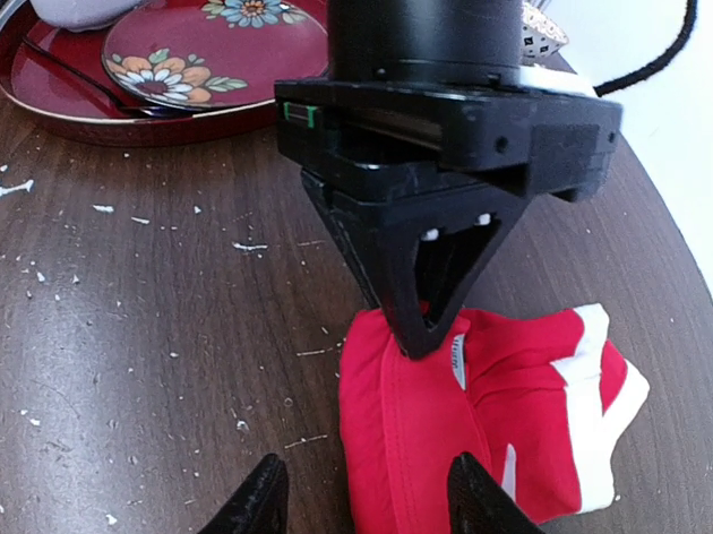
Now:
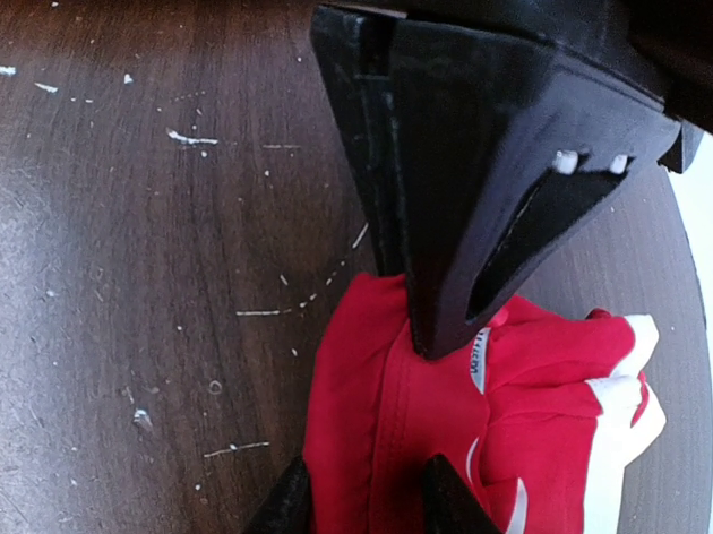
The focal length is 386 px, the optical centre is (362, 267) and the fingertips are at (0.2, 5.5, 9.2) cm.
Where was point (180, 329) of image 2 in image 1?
[262, 368]
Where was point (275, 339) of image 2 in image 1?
[324, 368]
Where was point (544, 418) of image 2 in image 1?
[519, 393]
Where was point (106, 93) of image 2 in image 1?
[185, 221]
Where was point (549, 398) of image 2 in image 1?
[519, 378]
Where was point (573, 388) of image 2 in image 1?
[538, 369]
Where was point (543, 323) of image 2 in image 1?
[503, 325]
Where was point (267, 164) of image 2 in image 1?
[302, 256]
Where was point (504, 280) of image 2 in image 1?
[447, 300]
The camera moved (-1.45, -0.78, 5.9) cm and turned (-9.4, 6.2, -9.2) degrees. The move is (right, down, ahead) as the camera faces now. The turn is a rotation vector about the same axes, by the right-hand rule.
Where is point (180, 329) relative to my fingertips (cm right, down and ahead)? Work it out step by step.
In image 1: (262, 368)
Lens distortion: large, but it mostly cancels out here
Corrected for the turn = (262, 368) rotated by (9.4, -6.2, 9.2) degrees = (209, 285)
Shift in y = 285 − 329 = -44 px
Pixels from centre = 285 − 267 = 18 px
Depth = (focal length × move down − pixels from centre × move ahead) / shift = (386 × (-0.78) − 18 × 5.9) / (-44) = (-301.08 − 106.2) / (-44) = -407.28 / (-44) = 9.3 cm
Right of the camera ≈ -4.8 cm
Down from the camera ≈ 1.6 cm
From the fingertips = (right, down, depth) − fingertips = (-4.8, 1.6, 9.3) − (0.2, 5.5, 9.2) = (-5.0, -3.9, 0.1) cm
Would closing now pinch that exact spot? no
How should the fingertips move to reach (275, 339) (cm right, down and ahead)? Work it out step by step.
In image 1: (324, 368)
Lens distortion: small
Corrected for the turn = (324, 368) rotated by (9.4, -6.2, 9.2) degrees = (272, 293)
Shift in y = 293 − 339 = -46 px
Pixels from centre = 293 − 267 = 26 px
Depth = (focal length × move down − pixels from centre × move ahead) / shift = (386 × (-0.78) − 26 × 5.9) / (-46) = (-301.08 − 153.4) / (-46) = -454.48 / (-46) = 9.9 cm
Right of the camera = (x − centre x) × depth / focal length = (275 − 362) × 9.9 / 386 = -2.2 cm
Down from the camera = (y − centre y) × depth / focal length = (339 − 267) × 9.9 / 386 = 1.8 cm
From the fingertips = (right, down, depth) − fingertips = (-2.2, 1.8, 9.9) − (0.2, 5.5, 9.2) = (-2.4, -3.7, 0.7) cm
Would closing now pinch that exact spot? no
